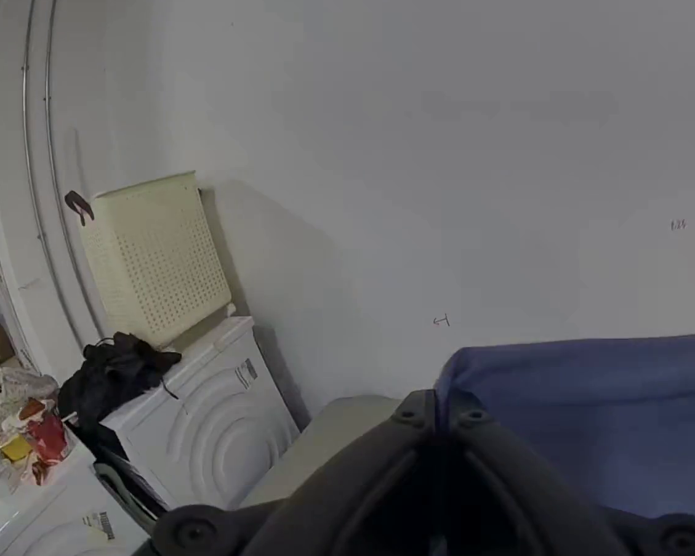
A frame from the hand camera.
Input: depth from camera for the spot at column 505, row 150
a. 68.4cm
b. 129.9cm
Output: a
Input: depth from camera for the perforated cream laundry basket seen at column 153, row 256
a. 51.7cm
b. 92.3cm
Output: b
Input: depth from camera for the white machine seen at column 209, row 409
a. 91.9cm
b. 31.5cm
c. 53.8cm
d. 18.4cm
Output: a
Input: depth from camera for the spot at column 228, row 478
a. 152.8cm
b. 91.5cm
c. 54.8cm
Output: b
